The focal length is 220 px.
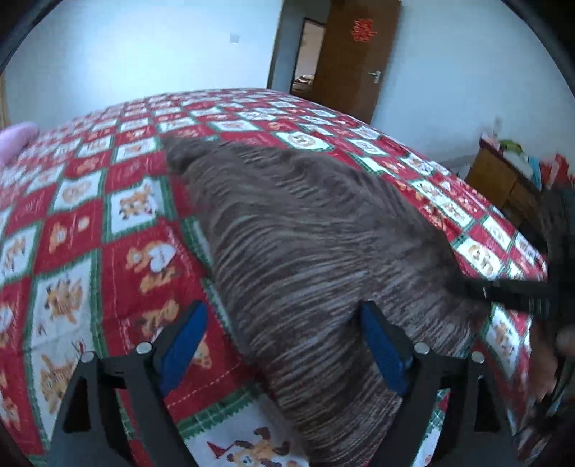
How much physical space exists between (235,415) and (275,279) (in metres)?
0.080

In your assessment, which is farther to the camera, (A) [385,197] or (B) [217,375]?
(A) [385,197]

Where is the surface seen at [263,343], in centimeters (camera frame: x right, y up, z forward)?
(-0.8, -4.5, 9.2)

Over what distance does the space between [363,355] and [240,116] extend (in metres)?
0.536

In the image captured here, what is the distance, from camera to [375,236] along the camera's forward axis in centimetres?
16.1

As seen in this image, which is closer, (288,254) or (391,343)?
(391,343)

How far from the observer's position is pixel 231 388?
10.3cm

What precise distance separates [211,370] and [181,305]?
0.162ft

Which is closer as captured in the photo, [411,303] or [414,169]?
[411,303]

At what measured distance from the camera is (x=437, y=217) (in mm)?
270

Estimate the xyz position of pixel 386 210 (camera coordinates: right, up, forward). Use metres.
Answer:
(0.099, 0.032, 0.187)

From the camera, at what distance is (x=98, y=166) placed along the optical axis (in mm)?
250

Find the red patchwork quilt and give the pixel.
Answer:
(90, 234)

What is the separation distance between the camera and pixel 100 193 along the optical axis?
0.678ft

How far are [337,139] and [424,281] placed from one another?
404 millimetres

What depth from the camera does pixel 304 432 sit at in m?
0.076

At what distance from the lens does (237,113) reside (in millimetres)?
485

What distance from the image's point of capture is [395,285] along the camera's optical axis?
0.131 m
